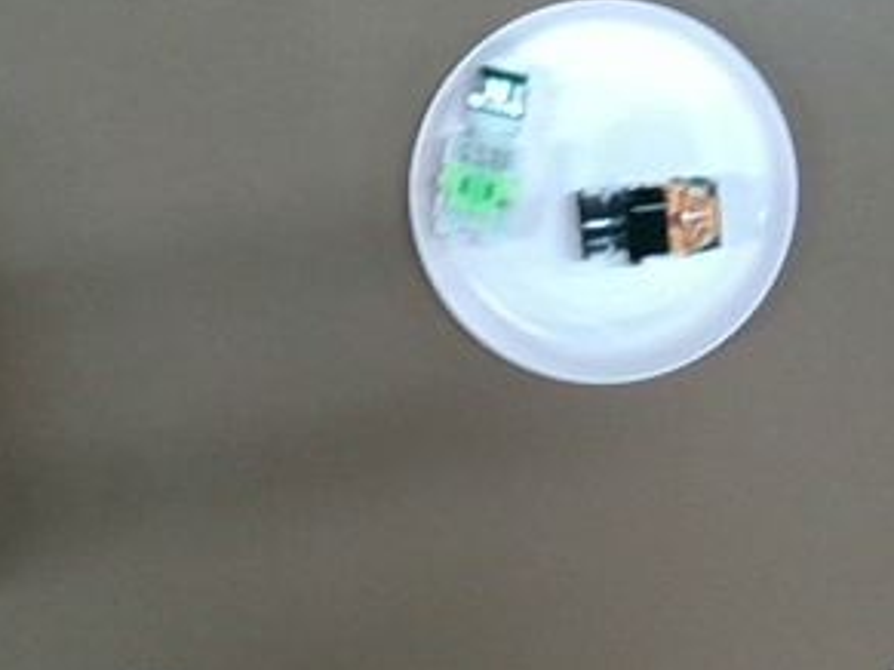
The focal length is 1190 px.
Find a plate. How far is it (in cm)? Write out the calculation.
Pixel: (643, 99)
Endpoints: (410, 190), (797, 190)
Span in pixels = 797 - 410 = 387 px
Real span ≈ 18.6 cm
Distance = focal length * real span / span in pixels = 1190 * 18.6 / 387 = 57.2 cm
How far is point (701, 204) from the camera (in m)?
0.57
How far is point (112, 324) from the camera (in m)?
0.59
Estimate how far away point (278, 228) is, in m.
0.58
